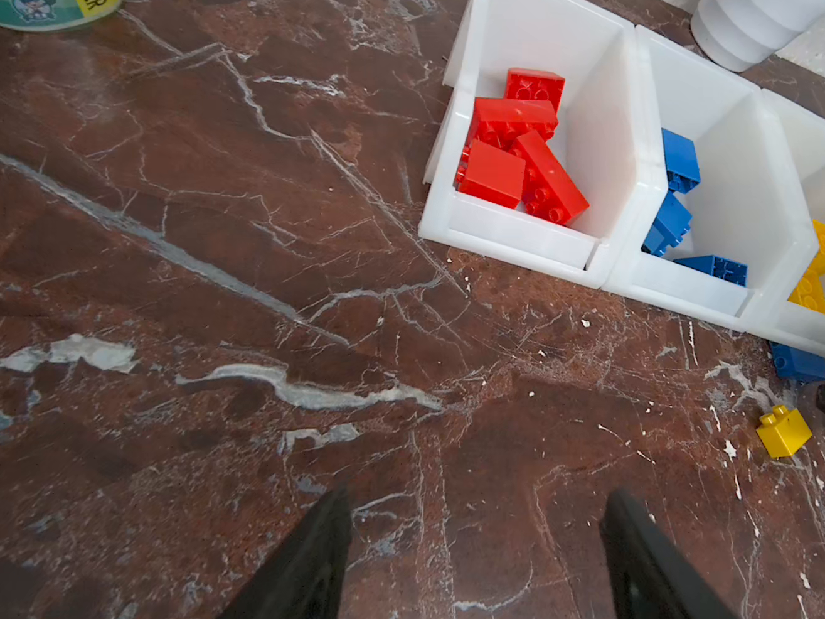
Using the blue lego at 676,145 as the anchor, which vertical direction in the image is the small yellow lego at 785,434? Answer up or down.
Options: down | up

down

Please indicate whether the blue lego at 676,145 is to the right or left of the gripper jaws in the image.
Options: left | right

right

Judging by the picture, is the gripper right of the small yellow lego at 785,434 or left of it?
Options: right | left

left

Looking at this image, if the gripper moves 40 cm forward, will the fingertips stop short of the blue lego at 676,145?
Options: Yes | No

No

